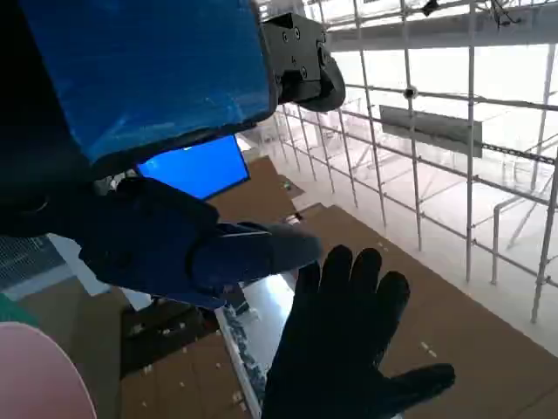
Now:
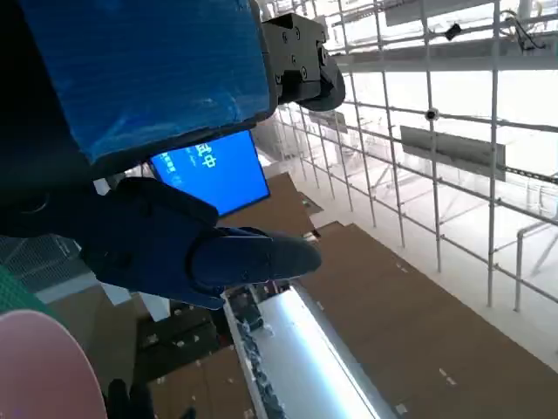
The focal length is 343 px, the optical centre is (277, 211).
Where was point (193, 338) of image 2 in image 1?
[178, 325]
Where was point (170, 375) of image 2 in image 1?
[157, 363]
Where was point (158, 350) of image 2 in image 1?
[144, 339]
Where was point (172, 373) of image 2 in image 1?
[159, 361]
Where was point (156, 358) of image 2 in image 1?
[142, 347]
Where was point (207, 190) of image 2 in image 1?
[185, 175]
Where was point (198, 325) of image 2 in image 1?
[183, 312]
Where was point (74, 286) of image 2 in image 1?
[48, 280]
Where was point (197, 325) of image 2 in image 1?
[182, 312]
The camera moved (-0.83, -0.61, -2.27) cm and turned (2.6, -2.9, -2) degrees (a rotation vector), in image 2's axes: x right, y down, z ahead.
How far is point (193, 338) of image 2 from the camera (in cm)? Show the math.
Same point in image 1: (178, 325)
Lens distortion: small
Corrected for the turn = (178, 325) rotated by (-2.6, 2.9, 2) degrees = (191, 338)
Shift in x = 191 − 193 = -2 px, too small to triangulate
Estimated depth ≈ 277.4 cm
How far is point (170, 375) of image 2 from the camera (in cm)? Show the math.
Same point in image 1: (157, 363)
Lens distortion: small
Corrected for the turn = (157, 363) rotated by (-2.6, 2.9, 2) degrees = (168, 375)
Shift in x = 168 − 170 = -2 px, too small to triangulate
Estimated depth ≈ 246.4 cm
